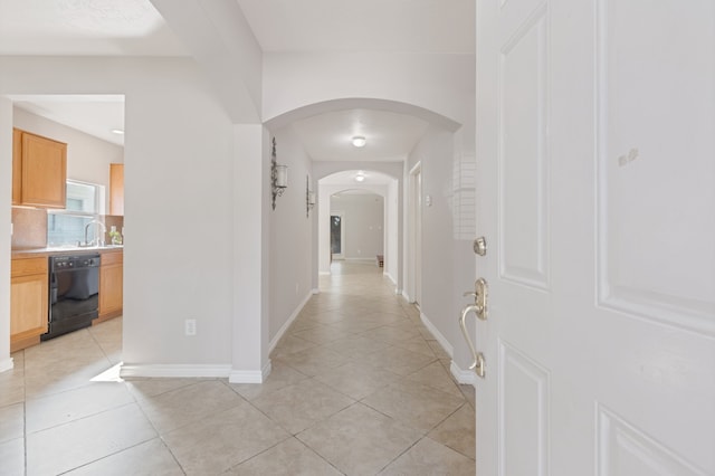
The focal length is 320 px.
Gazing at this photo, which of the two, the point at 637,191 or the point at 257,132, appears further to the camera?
the point at 257,132

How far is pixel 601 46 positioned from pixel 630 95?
10cm

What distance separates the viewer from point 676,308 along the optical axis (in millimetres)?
363

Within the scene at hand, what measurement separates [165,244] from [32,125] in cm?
270

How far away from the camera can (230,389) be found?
2.30 metres

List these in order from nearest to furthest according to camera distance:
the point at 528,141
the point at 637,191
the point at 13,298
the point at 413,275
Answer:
the point at 637,191, the point at 528,141, the point at 13,298, the point at 413,275

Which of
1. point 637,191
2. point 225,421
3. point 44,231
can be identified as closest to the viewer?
point 637,191

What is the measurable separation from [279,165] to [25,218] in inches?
116

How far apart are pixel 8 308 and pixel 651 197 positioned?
4005mm

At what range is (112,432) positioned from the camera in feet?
5.92

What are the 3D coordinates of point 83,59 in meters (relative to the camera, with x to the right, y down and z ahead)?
(-2.16, -1.40, 2.49)

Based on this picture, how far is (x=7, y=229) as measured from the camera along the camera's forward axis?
8.58 feet

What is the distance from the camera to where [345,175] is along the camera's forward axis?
287 inches

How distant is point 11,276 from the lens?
2.91m

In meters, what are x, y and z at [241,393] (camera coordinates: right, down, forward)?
(-0.82, 1.10, 2.24)

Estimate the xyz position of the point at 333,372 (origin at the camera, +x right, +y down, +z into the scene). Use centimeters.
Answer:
(-20, 110, 259)

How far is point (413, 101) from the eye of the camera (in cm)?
239

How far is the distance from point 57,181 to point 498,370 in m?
4.68

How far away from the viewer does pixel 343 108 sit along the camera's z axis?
2.57 meters

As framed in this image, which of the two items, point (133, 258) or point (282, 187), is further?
point (282, 187)

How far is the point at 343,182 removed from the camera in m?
7.95

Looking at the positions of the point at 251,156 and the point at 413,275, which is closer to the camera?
the point at 251,156

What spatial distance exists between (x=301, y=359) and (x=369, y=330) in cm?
109
